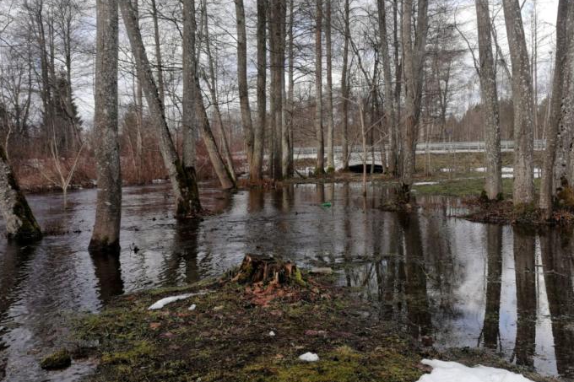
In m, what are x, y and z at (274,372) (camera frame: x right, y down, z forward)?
(-0.08, 1.22, 2.89)

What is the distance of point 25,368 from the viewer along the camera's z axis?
325cm

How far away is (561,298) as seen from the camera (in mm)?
4645

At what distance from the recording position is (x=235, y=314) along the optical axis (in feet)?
13.3

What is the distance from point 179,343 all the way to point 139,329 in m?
0.57

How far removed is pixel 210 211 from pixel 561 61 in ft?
30.0

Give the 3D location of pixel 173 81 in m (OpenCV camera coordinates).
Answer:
(-4.19, -4.06, 15.45)

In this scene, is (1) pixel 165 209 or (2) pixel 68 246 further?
(1) pixel 165 209

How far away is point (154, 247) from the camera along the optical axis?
25.7 ft

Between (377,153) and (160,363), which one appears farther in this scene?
(377,153)

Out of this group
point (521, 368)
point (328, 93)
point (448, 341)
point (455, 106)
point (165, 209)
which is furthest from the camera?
point (455, 106)

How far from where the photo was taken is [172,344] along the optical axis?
3457mm

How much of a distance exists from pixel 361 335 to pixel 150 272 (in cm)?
368

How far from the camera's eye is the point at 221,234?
9.00m

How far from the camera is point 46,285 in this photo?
18.5 feet

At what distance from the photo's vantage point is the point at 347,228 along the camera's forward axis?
9320 millimetres

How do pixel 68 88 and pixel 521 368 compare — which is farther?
pixel 68 88

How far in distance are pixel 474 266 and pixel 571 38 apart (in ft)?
23.9

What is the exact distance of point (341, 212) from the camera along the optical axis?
1176cm

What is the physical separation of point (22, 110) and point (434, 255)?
42.7 m

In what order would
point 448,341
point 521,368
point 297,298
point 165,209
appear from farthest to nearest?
1. point 165,209
2. point 297,298
3. point 448,341
4. point 521,368

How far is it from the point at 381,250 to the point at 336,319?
335 centimetres

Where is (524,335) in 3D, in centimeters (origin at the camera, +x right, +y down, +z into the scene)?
(207, 125, 369)
